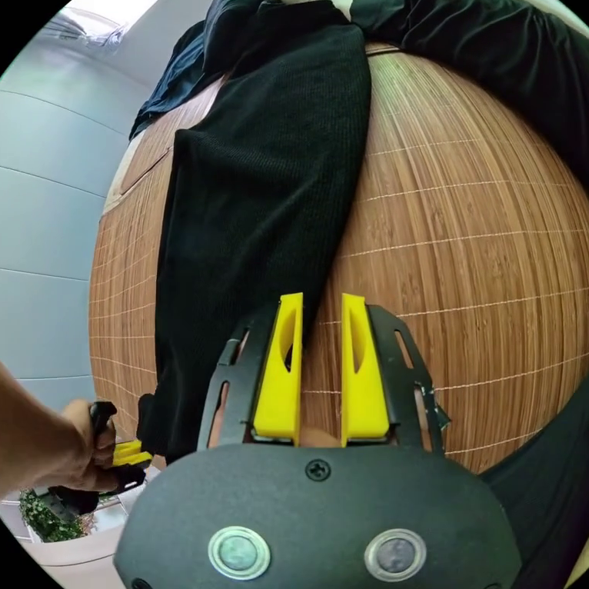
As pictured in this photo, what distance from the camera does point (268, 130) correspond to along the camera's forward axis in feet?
0.93

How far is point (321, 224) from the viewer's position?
232 millimetres

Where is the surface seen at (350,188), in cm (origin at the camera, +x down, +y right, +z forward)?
(-12.2, 6.1, 22.6)

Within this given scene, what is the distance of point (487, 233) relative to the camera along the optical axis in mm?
160

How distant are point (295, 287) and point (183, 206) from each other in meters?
0.28

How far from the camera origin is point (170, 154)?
1.558 ft

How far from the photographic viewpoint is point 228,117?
13.33 inches

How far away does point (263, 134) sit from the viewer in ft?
0.94

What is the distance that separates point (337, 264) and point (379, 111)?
9.22 inches

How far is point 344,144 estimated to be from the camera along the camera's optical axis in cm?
23.0

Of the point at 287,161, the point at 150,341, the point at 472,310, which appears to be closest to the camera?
the point at 472,310

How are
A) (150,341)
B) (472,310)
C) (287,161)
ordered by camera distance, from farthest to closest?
(150,341)
(287,161)
(472,310)

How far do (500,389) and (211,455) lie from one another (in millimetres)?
246

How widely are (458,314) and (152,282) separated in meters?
0.52

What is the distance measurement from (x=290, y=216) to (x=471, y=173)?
0.723ft

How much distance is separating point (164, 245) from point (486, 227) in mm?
473

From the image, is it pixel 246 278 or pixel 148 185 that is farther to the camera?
pixel 148 185

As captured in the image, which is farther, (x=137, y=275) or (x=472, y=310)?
(x=137, y=275)

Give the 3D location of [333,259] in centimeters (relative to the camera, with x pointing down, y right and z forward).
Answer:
(-3.8, 4.2, 23.2)

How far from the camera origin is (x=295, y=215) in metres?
0.25

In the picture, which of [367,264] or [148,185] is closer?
[367,264]

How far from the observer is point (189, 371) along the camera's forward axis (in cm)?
29.8

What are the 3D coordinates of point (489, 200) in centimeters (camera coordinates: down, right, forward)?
(-10.5, 20.4, 15.9)
